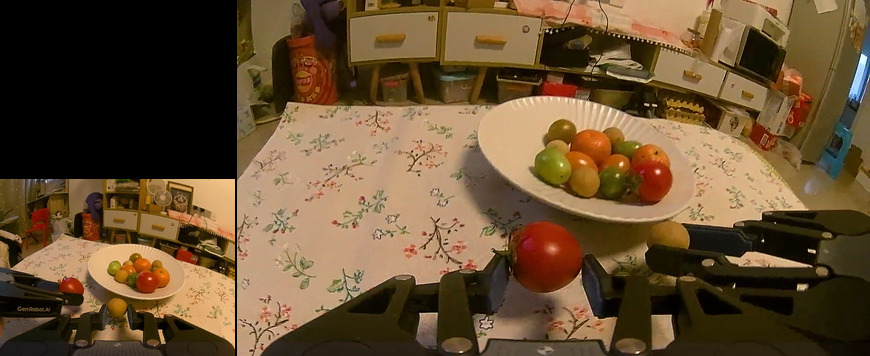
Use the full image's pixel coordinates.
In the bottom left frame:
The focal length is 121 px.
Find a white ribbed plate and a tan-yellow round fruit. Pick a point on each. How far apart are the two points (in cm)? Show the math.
White ribbed plate: pixel (100, 272), depth: about 23.7 cm
Tan-yellow round fruit: pixel (117, 307), depth: about 13.2 cm
Offset in the image plane: about 5.6 cm
Depth offset = 23.7 - 13.2 = 10.5 cm
Total distance = sqrt(offset in the image plane^2 + depth offset^2) = sqrt(5.6^2 + 10.5^2) = 11.9 cm
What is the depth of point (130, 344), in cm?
5.6
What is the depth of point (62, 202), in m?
1.454
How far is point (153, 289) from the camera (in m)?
0.189
